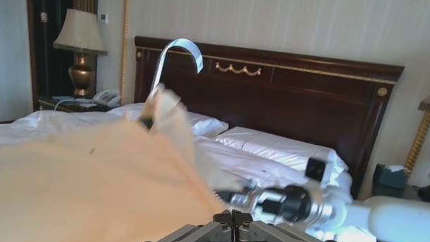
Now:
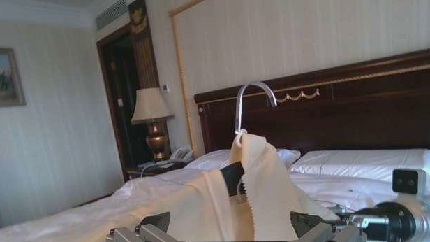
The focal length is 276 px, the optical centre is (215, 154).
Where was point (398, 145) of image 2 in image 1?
[312, 139]
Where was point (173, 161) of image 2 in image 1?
[96, 102]
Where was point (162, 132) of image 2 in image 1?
[90, 67]
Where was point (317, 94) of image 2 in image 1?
[258, 73]
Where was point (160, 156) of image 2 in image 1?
[82, 93]
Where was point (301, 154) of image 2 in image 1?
[229, 128]
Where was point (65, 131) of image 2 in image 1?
out of view
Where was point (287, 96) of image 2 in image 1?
[229, 67]
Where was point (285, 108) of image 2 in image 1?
[225, 79]
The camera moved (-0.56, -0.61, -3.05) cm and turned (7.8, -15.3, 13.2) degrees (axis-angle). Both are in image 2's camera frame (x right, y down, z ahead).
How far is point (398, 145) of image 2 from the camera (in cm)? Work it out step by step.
Same point in image 1: (312, 139)
Lens distortion: small
Corrected for the turn = (312, 139) rotated by (-7.8, 15.3, -13.2) degrees = (402, 143)
Shift in x = 402 - 398 = 4 px, too small to triangulate
Depth by eye: about 159.6 cm
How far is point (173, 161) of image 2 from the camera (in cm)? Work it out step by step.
Same point in image 1: (96, 102)
Lens distortion: small
Corrected for the turn = (96, 102) rotated by (-7.8, 15.3, -13.2) degrees = (173, 160)
Shift in y = 160 - 161 = -1 px, too small to triangulate
Depth by eye: about 259.9 cm
